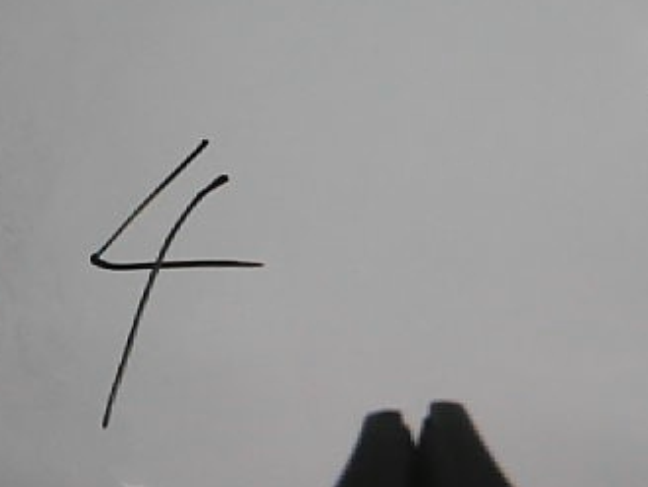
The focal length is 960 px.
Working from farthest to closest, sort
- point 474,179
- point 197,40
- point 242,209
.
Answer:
point 197,40, point 242,209, point 474,179

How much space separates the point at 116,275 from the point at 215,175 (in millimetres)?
55

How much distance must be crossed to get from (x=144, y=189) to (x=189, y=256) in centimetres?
4.0

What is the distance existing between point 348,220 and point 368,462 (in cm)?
25.6

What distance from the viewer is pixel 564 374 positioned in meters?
0.300

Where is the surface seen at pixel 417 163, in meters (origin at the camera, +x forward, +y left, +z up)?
(0.348, -0.034, 0.029)

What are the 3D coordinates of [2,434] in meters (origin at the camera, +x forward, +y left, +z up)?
(0.389, 0.123, -0.073)

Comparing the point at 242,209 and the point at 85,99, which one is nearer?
the point at 242,209

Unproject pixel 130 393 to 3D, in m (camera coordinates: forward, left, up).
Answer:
(0.369, 0.071, -0.056)

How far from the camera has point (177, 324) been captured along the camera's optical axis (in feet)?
1.214

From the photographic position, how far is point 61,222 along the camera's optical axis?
0.413 m

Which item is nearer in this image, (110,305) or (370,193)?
(370,193)

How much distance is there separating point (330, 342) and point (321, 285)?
22mm

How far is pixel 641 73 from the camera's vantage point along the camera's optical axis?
32.1 cm

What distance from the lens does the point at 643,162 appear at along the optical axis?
311 millimetres

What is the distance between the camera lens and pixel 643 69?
32.1 centimetres

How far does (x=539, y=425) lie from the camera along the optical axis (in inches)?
11.75

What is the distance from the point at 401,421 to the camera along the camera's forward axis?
0.107 metres

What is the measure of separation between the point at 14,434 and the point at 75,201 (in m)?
0.096

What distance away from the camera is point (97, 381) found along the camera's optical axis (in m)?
0.378

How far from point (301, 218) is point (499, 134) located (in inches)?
3.18

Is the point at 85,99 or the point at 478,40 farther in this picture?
the point at 85,99

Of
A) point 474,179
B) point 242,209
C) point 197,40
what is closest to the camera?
point 474,179
